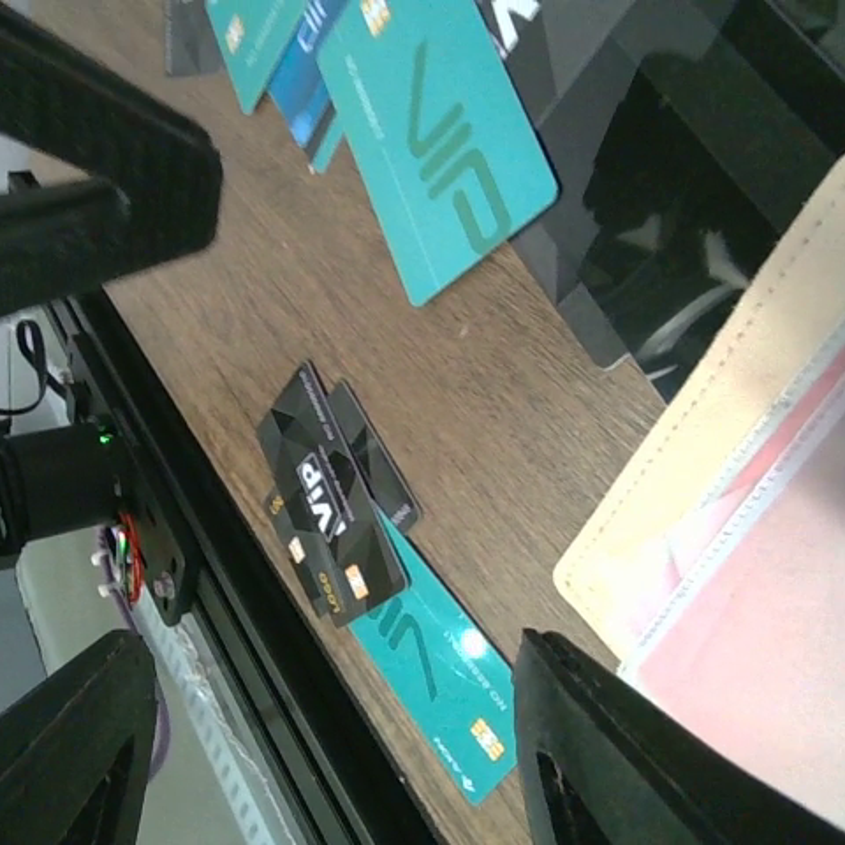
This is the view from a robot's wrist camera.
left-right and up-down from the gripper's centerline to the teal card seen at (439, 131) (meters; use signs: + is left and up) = -0.026, +0.065
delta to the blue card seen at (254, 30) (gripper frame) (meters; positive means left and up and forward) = +0.028, +0.094, +0.195
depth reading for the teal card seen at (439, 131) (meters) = 0.171
